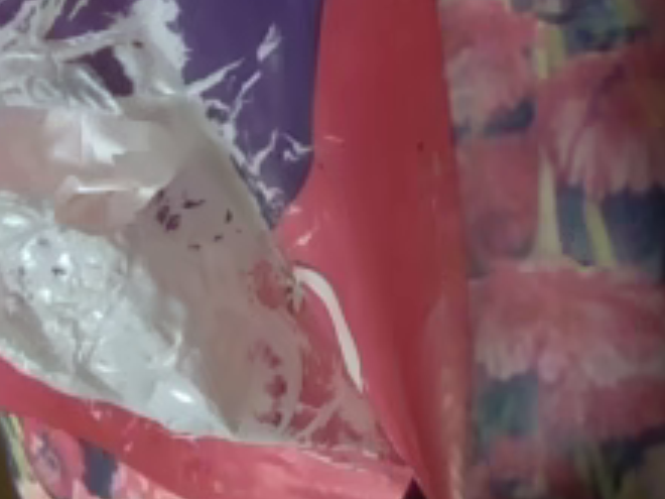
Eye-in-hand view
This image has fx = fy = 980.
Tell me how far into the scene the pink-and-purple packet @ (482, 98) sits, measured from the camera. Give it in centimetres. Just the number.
6.8

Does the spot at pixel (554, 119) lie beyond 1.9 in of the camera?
yes

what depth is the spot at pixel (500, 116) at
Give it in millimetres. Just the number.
68

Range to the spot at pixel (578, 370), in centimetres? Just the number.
6.5

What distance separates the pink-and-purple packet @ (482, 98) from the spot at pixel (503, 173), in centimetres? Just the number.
0.6

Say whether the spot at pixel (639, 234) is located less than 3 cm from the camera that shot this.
no

